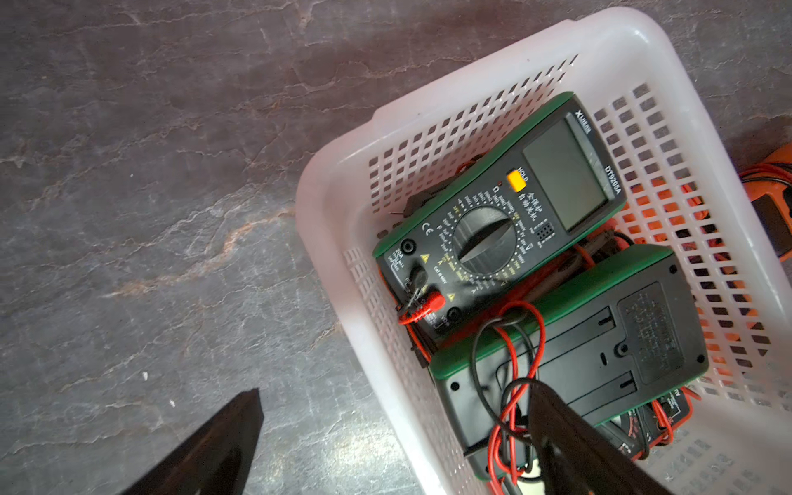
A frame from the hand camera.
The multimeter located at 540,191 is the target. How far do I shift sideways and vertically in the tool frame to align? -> 9.7 centimeters to the right / 3.5 centimeters up
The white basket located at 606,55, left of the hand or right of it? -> right
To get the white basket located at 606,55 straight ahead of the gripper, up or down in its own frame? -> up
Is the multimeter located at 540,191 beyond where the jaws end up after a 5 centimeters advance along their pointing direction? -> yes
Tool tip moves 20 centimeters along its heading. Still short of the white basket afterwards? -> no
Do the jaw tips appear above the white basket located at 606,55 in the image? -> no
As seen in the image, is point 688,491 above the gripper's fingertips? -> no
